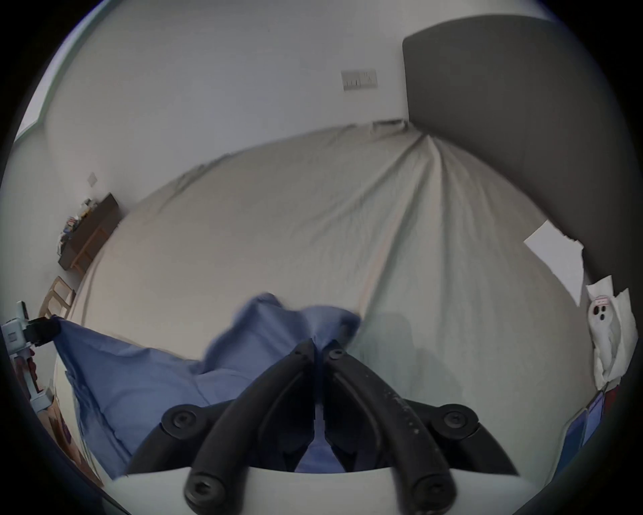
please estimate depth for the spot at pixel x=316, y=98
[centimetres] Number only. Answer: 73.4
Give me the depth of the spot at pixel x=381, y=339. [centimetres] Number only. Answer: 17.4
In the actual world, the spot at pixel x=316, y=98 is how far from the spot at pixel x=425, y=385? [centimetres] Number only. Answer: 110.2
Tell me which of the spot at pixel x=282, y=243 and the spot at pixel x=425, y=385 sits nearer to the lens. Answer: spot at pixel x=425, y=385
